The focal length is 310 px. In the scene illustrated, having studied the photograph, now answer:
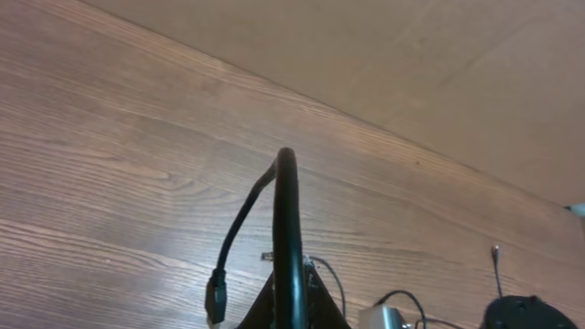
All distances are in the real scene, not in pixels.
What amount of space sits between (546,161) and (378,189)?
433mm

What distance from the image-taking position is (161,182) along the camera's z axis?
0.497 meters

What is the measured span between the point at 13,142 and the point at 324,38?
1.611 feet

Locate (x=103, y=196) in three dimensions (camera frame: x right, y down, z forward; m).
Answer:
(-0.274, 0.046, 0.458)

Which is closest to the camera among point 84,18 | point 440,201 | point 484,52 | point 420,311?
point 484,52

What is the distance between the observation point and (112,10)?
0.561m

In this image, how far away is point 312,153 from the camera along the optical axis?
0.629m

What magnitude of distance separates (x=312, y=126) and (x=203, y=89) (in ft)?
0.741

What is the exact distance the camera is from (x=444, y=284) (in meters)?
0.642

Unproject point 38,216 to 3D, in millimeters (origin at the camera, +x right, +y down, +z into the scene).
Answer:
(-338, 69, 419)

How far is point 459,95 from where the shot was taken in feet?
1.963

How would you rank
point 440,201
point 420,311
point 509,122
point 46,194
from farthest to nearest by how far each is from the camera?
point 440,201, point 509,122, point 420,311, point 46,194

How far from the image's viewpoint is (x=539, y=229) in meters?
0.835

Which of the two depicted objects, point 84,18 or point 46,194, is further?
point 84,18

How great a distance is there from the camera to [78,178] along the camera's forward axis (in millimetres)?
454

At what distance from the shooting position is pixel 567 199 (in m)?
0.863

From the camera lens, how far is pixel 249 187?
0.551 metres

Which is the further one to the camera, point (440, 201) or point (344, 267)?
point (440, 201)

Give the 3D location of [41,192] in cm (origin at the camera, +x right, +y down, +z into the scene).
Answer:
(-34.3, 3.8, 43.0)

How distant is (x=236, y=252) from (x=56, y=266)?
23.8 centimetres

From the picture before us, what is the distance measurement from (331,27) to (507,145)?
49.8cm

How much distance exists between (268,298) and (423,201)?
2.296 ft

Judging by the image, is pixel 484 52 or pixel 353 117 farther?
pixel 353 117
